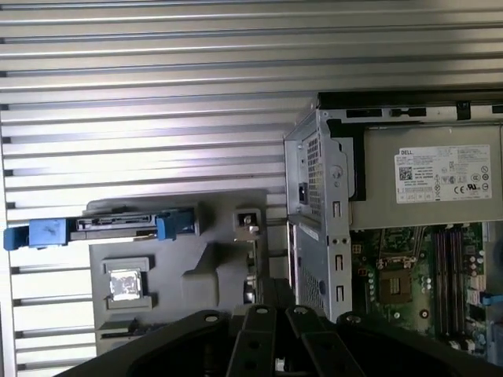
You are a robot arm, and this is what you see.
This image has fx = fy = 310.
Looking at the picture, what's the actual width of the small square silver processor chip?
Probably around 36 millimetres.
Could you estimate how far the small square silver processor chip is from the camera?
It's 363 millimetres away.
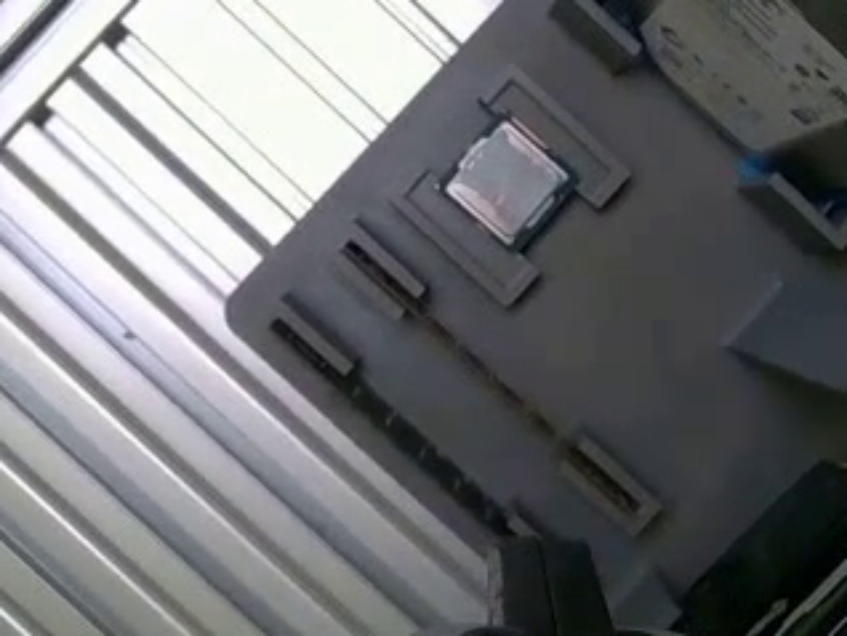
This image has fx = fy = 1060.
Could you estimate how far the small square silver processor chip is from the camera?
It's 365 millimetres away.
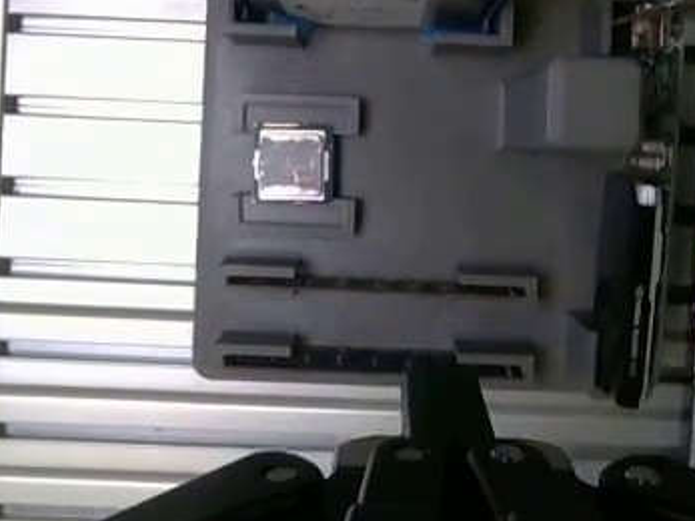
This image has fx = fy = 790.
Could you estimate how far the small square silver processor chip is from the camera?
It's 364 millimetres away.
